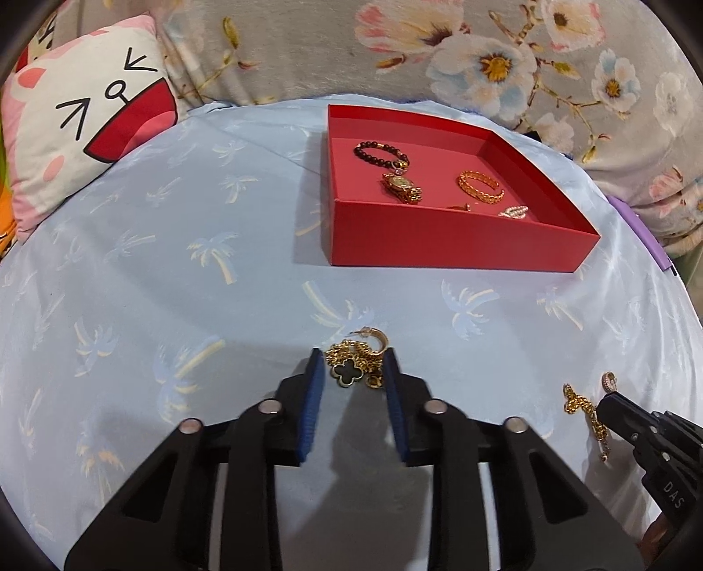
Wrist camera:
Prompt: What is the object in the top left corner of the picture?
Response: It is a pillow with a cartoon face on it.

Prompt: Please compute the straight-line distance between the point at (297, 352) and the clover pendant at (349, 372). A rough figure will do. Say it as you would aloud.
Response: Twenty-eight millimetres.

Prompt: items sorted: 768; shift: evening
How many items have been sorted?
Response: 768 items

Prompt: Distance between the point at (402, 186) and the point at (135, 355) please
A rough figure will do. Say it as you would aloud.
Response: Two hundred thirty-seven millimetres.

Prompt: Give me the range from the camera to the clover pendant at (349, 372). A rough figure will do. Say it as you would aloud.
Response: One hundred twenty-six millimetres.

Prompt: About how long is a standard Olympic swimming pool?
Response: 50 metres

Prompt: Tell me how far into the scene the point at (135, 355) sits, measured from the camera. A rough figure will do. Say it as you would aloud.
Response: One hundred twelve millimetres.

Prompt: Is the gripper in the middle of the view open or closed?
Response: The gripper is open, with a gap between its two jaws.

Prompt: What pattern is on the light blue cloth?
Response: Palm trees

